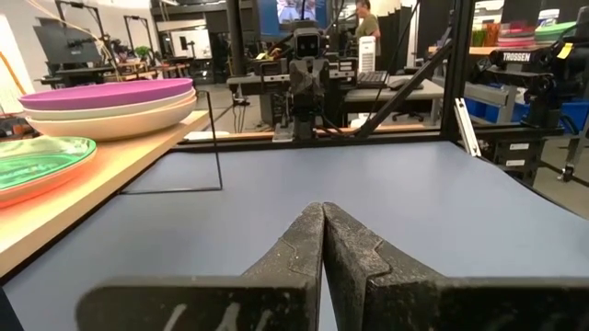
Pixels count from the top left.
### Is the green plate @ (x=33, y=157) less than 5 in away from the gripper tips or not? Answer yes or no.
No

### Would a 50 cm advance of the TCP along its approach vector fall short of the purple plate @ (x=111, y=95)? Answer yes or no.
No

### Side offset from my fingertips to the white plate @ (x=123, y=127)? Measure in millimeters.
left by 197

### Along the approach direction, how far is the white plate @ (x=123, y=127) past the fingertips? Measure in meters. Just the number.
0.217

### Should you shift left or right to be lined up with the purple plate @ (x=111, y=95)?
left

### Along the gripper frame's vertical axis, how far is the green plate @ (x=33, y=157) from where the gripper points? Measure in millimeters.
down by 21

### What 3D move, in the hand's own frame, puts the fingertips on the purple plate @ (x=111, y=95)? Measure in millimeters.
left by 200, up by 23 and forward by 212

